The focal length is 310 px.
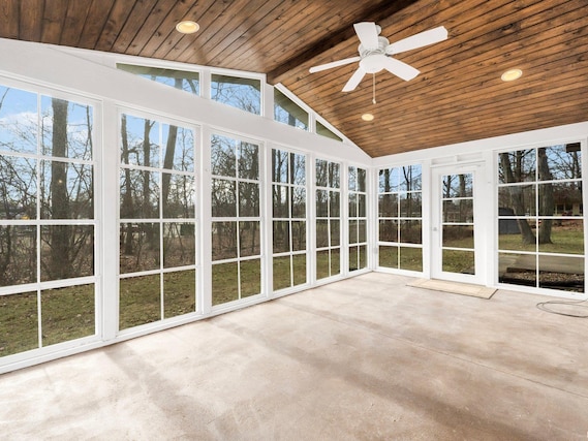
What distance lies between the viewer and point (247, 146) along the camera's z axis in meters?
4.33

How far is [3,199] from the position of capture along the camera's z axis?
2451 mm

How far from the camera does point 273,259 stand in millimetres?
4686

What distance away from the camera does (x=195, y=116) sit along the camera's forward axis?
364 centimetres

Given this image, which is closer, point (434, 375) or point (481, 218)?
point (434, 375)

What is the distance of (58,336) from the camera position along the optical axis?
2.72m

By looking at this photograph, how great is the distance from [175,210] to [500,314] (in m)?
4.12

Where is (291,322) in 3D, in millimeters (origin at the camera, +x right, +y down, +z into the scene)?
(-29, 1183, 3601)

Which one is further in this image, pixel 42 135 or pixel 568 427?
pixel 42 135

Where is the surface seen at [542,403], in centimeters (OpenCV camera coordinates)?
(163, 121, 213)

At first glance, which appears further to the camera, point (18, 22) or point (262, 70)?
point (262, 70)

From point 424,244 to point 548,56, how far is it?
3.50 meters

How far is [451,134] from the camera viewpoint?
5349 millimetres

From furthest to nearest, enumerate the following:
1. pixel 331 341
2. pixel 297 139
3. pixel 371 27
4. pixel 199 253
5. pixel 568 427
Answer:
pixel 297 139, pixel 199 253, pixel 331 341, pixel 371 27, pixel 568 427

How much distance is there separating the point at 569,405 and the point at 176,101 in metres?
4.26

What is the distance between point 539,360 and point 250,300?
3.13 metres

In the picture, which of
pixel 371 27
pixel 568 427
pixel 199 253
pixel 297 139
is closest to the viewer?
pixel 568 427

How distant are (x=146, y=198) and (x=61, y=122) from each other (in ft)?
3.27

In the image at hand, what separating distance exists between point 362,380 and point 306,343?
30.0 inches

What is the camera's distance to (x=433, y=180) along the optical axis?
19.9ft

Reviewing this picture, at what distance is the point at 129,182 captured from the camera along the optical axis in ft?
10.4

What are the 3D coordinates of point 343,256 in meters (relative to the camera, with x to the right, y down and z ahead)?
(0.94, 0.70, 6.04)

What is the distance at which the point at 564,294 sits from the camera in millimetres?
4699
